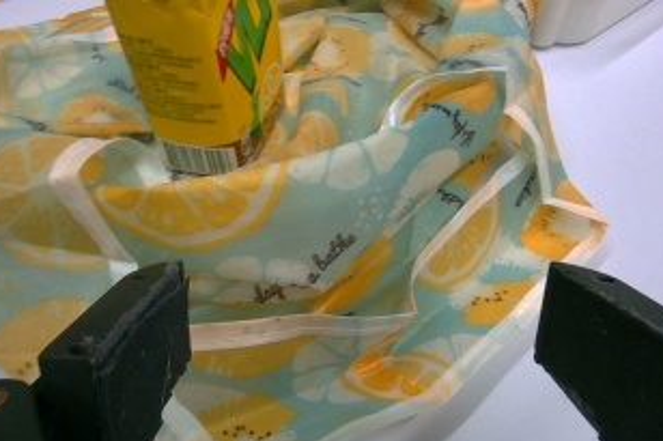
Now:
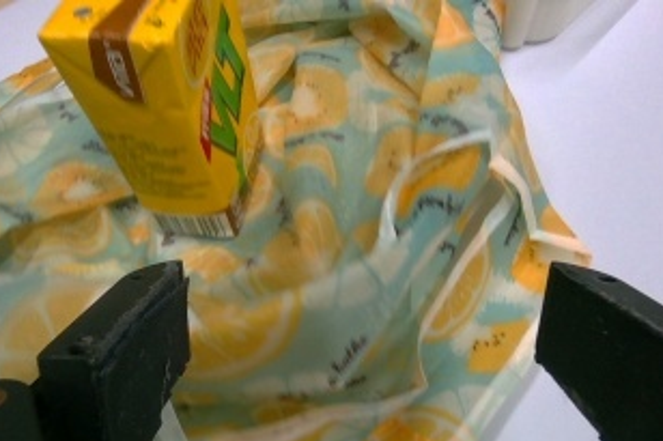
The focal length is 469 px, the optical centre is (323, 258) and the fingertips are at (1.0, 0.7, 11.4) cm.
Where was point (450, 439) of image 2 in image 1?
[437, 380]
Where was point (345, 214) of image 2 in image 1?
[351, 137]
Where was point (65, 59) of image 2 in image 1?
out of view
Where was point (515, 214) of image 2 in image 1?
[529, 175]
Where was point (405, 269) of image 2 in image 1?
[404, 163]
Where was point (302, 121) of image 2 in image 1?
[322, 70]
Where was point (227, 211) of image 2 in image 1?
[235, 147]
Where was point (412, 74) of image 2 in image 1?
[436, 41]
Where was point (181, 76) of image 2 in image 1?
out of view
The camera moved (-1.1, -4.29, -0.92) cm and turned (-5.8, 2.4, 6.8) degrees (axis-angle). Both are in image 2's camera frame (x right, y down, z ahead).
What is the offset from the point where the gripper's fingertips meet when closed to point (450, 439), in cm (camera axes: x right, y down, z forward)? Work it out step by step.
In image 1: (437, 380)
Lens distortion: small
With the camera's turn undone = (437, 380) rotated by (5.8, -2.4, -6.8) degrees = (425, 317)
Shift in y = 317 - 439 = -122 px
Pixels from centre = 317 - 258 = 59 px
Depth = (focal length * move down - pixels from centre * move ahead) / shift = (469 * (-4.29) - 59 * (-0.92)) / (-122) = (-2012.01 - (-54.28)) / (-122) = -1957.73 / (-122) = 16.0 cm
Right of the camera = (x - centre x) * depth / focal length = (450 - 323) * 16.0 / 469 = 4.3 cm
Down from the camera = (y - centre y) * depth / focal length = (439 - 258) * 16.0 / 469 = 6.2 cm
Offset = (right, down, depth) - fingertips = (4.3, 6.2, 16.0) - (1.0, 0.7, 11.4) = (3.3, 5.5, 4.6) cm
If I closed now, would that point be between the fingertips? no
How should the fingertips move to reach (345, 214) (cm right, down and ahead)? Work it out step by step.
In image 1: (351, 137)
Lens distortion: small
With the camera's turn undone = (351, 137) rotated by (5.8, -2.4, -6.8) degrees = (314, 84)
Shift in y = 84 - 214 = -130 px
Pixels from centre = 84 - 258 = -174 px
Depth = (focal length * move down - pixels from centre * move ahead) / shift = (469 * (-4.29) - (-174) * (-0.92)) / (-130) = (-2012.01 - 160.08) / (-130) = -2172.09 / (-130) = 16.7 cm
Right of the camera = (x - centre x) * depth / focal length = (345 - 323) * 16.7 / 469 = 0.8 cm
Down from the camera = (y - centre y) * depth / focal length = (214 - 258) * 16.7 / 469 = -1.6 cm
Offset = (right, down, depth) - fingertips = (0.8, -1.6, 16.7) - (1.0, 0.7, 11.4) = (-0.2, -2.3, 5.3) cm
If I closed now, would that point be between the fingertips? no
